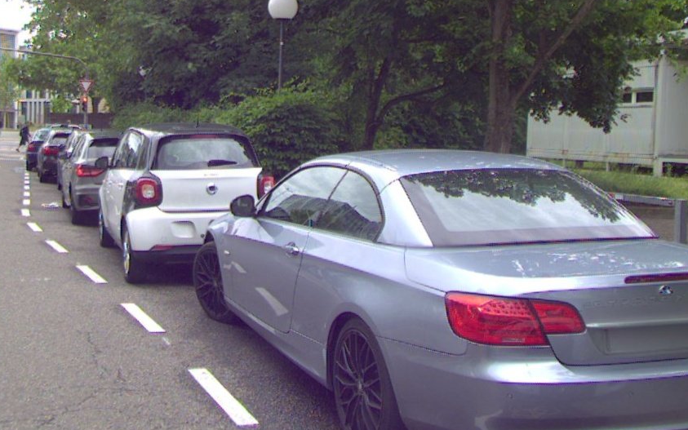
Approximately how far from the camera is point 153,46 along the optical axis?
20.4 metres

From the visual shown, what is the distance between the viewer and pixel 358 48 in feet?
58.7

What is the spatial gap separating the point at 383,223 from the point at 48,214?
9006mm

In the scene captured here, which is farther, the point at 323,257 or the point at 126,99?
the point at 126,99

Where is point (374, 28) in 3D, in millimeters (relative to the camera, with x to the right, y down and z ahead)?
(520, -3251, 14673)

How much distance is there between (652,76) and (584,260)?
2664cm

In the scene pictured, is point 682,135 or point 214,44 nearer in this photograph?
point 214,44

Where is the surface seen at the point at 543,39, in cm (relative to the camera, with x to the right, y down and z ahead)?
(347, -300, 1481)

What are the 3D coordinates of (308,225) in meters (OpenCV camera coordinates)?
(-0.22, 0.06, 4.74)

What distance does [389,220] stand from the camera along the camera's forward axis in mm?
4061

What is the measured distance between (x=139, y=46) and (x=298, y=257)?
52.7ft

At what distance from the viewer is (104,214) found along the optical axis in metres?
9.85

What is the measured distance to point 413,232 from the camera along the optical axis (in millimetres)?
3924

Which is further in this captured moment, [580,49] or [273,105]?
[580,49]

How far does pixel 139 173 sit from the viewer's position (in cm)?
767

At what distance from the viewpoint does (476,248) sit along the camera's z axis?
11.8 feet

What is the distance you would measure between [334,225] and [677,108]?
26328 millimetres

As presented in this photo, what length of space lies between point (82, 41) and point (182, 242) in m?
68.2

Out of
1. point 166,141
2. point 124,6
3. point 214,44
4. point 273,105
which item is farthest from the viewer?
point 124,6

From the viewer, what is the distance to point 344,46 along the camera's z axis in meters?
17.8

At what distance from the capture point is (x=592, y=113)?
1674cm

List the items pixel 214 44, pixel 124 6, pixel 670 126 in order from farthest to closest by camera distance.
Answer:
pixel 670 126, pixel 124 6, pixel 214 44

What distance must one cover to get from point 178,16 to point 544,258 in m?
19.9
